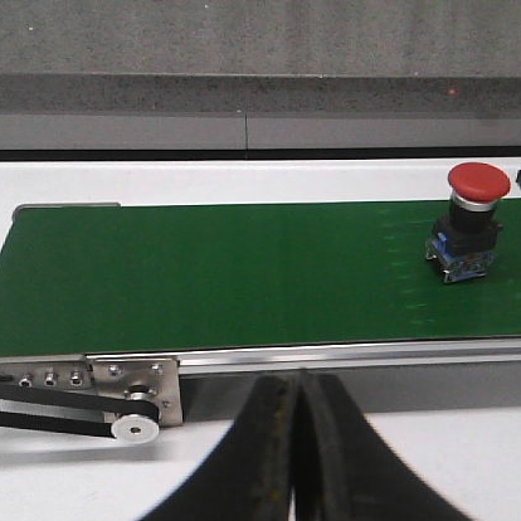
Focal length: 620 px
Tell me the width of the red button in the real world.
3.6cm
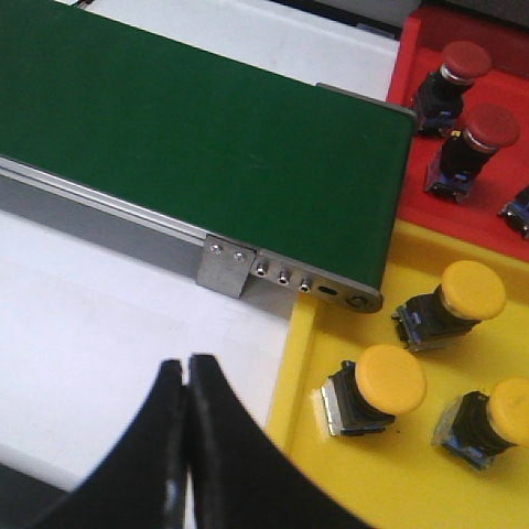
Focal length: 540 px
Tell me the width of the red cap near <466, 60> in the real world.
3.5cm
